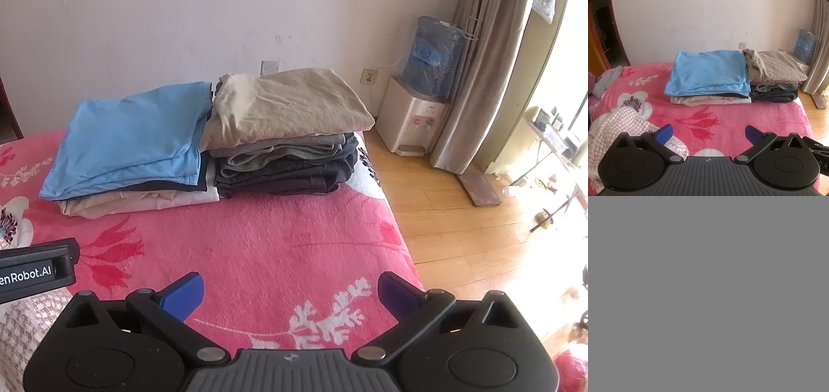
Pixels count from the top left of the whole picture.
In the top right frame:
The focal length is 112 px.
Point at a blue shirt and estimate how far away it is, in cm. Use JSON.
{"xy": [708, 72], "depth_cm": 39.1}
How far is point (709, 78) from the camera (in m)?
0.371
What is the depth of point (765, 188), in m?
0.036
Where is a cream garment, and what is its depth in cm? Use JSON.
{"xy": [711, 100], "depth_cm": 39.2}
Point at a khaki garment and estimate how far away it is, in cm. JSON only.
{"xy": [776, 67], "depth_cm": 37.2}
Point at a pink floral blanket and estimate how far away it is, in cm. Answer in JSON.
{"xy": [738, 120], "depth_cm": 38.6}
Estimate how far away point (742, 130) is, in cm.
36.0
